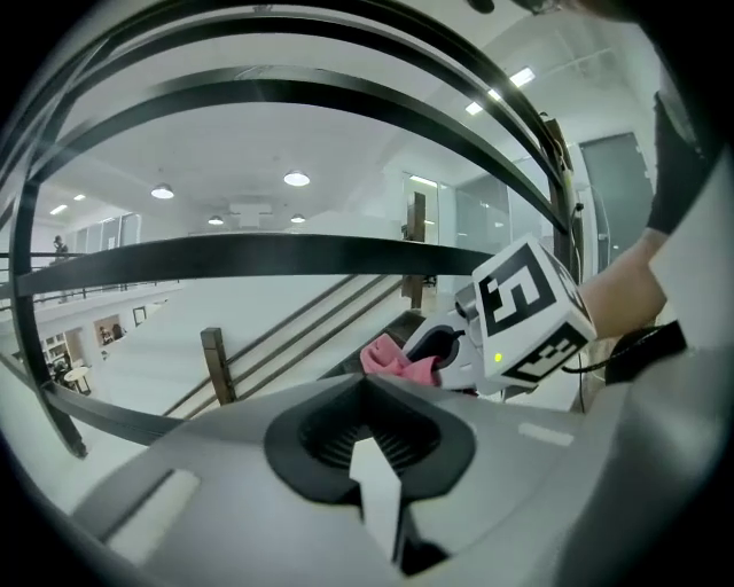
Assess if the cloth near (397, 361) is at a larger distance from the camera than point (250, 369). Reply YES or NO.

NO

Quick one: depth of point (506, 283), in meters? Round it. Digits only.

0.11

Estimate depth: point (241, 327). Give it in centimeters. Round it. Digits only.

134

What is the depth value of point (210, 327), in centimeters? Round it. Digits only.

122

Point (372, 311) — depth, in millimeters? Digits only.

1755

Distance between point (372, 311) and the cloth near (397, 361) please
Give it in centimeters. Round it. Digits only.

157

